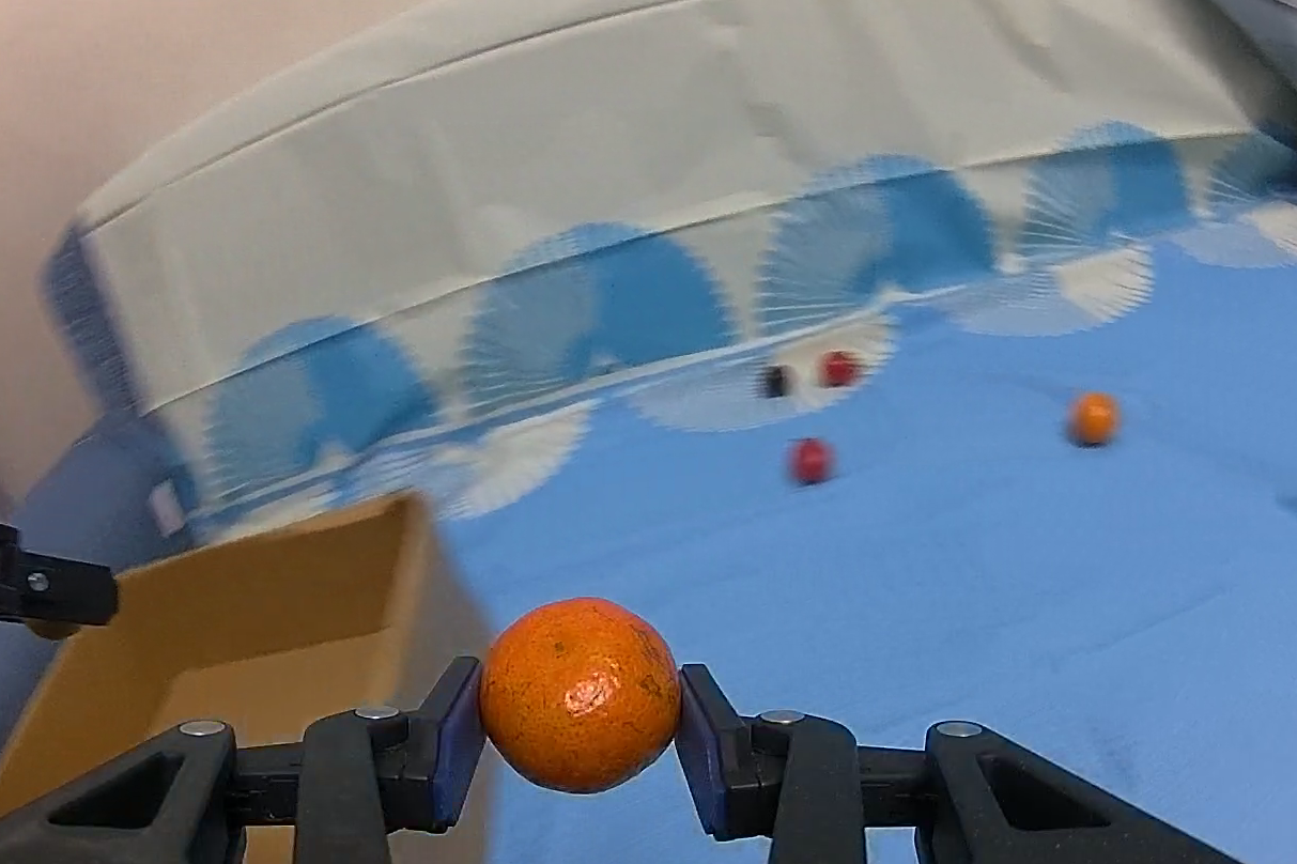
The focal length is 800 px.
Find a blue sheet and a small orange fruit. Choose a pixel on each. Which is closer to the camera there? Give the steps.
Blue sheet: at (1204, 607), depth ~ 35.3 cm
Small orange fruit: at (580, 680), depth ~ 12.4 cm
Compare the depths: 12.4 < 35.3
Closer: small orange fruit
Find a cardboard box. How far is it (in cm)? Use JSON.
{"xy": [289, 627], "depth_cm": 56.3}
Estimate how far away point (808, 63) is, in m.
0.670
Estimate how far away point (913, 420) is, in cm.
59.5
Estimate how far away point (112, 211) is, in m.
0.731
